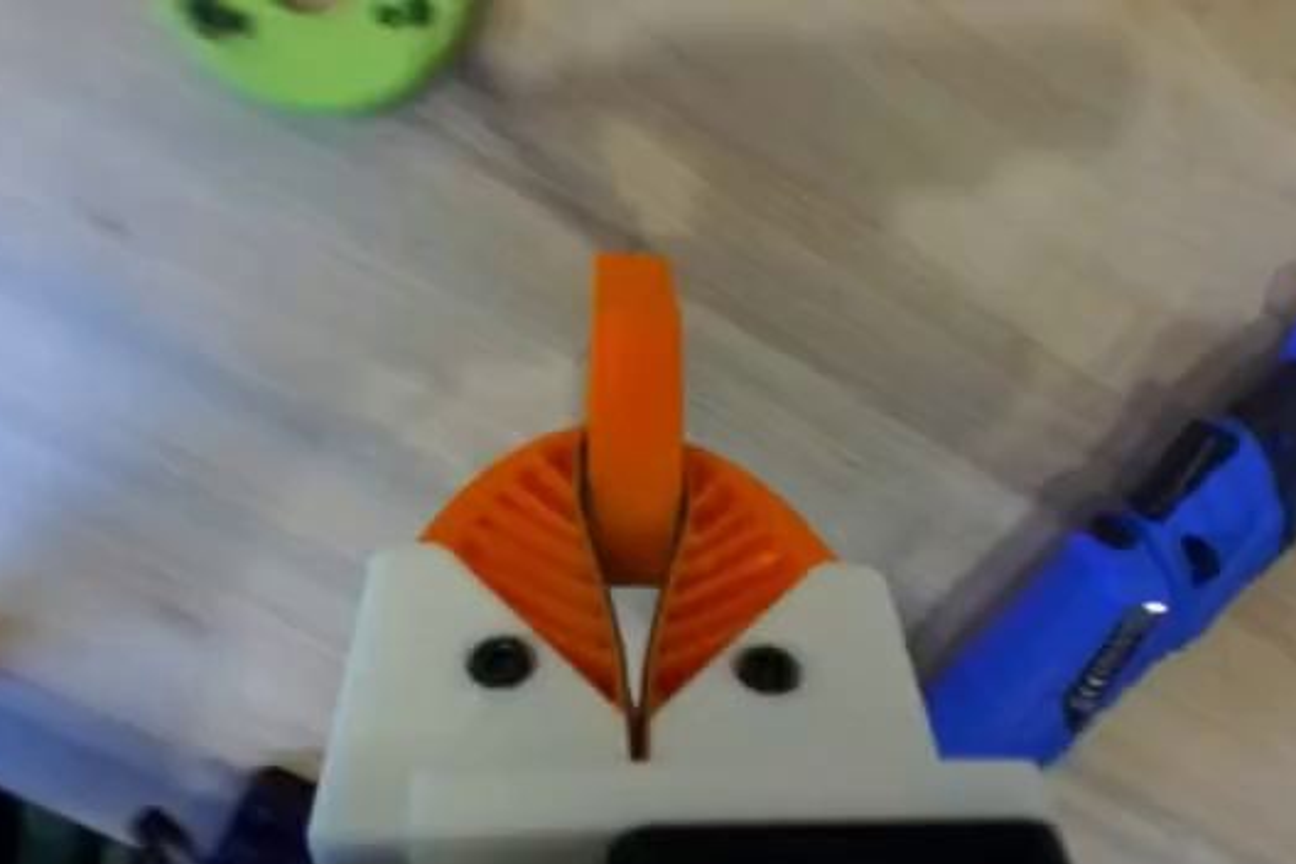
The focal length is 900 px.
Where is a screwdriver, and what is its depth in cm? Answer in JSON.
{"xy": [1201, 531], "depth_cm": 28.8}
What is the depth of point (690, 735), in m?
0.128
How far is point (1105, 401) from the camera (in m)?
0.312
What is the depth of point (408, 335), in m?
0.302
